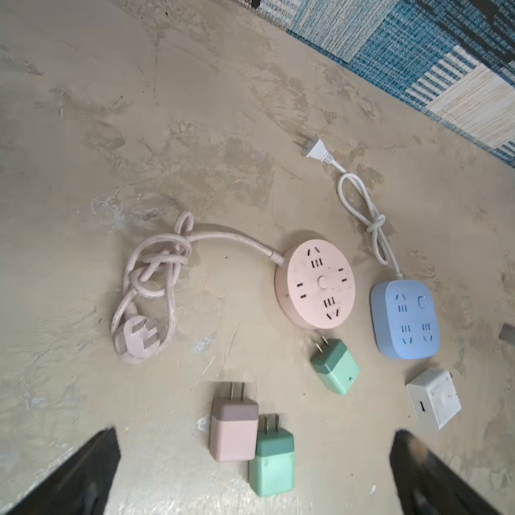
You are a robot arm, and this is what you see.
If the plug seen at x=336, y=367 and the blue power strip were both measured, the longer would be the blue power strip.
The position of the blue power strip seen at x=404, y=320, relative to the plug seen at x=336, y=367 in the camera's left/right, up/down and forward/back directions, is 4.3in right, 1.4in up and 2.4in forward.
